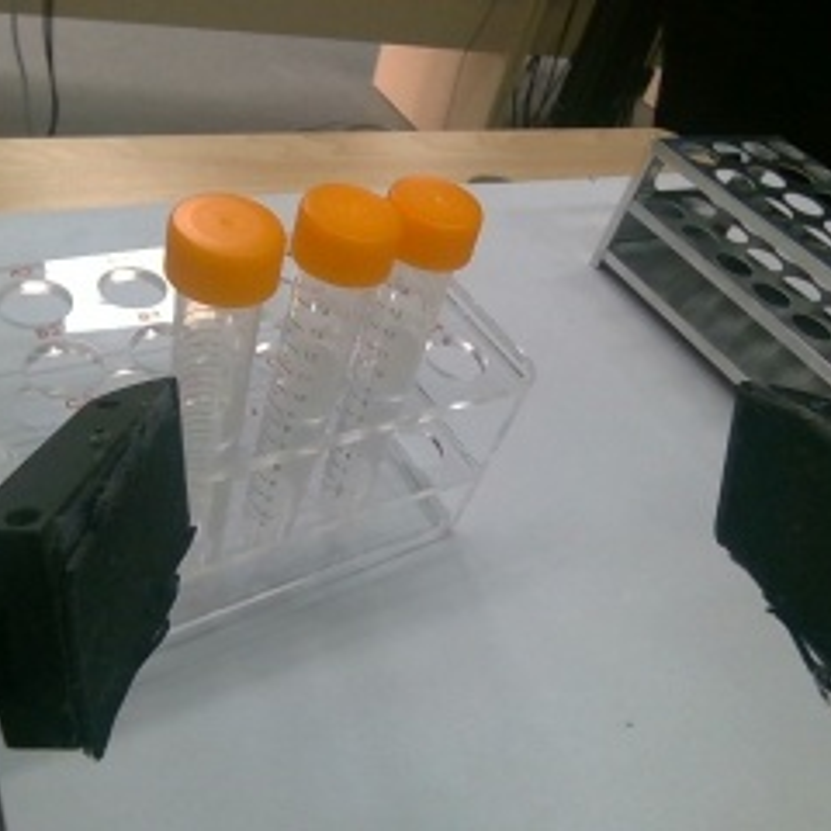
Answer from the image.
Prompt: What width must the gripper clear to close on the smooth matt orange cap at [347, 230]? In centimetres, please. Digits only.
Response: 2.0

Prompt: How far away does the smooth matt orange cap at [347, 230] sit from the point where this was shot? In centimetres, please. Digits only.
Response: 14.2

